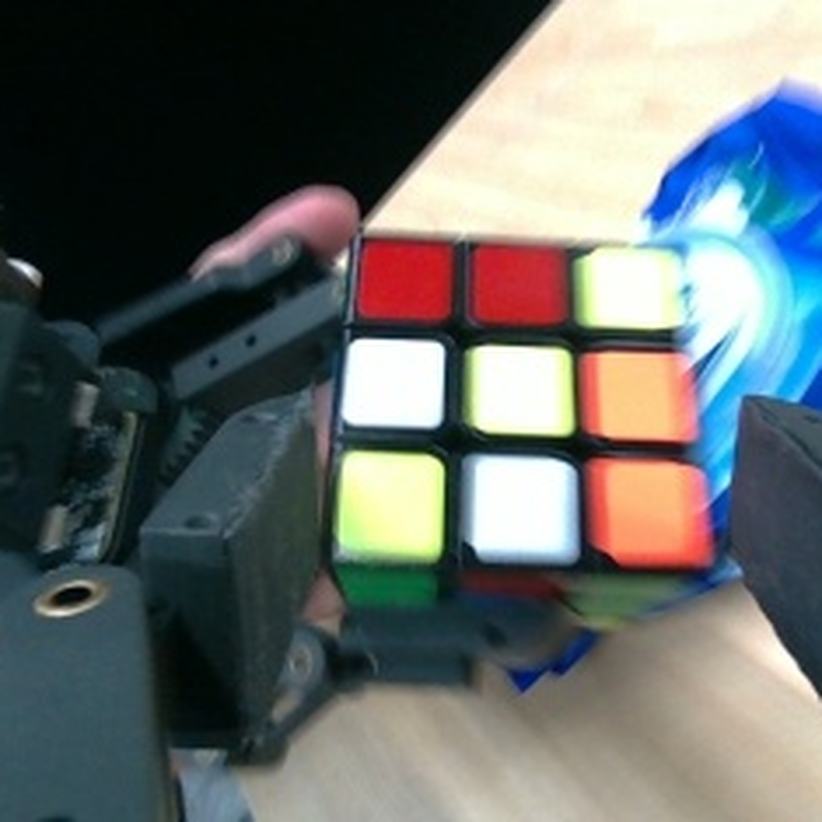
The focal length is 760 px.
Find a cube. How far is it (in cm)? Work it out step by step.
Position in the image: (519, 424)
Endpoints: (334, 422), (697, 439)
Span in the image = √((697 - 334)² + (439 - 422)²) = 363 px
Real span ≈ 5.7 cm
Distance from the camera = focal length × real span / span in the image = 760 × 5.7 / 363 = 11.9 cm
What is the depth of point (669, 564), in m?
0.111
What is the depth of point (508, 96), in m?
0.489
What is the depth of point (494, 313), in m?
0.128
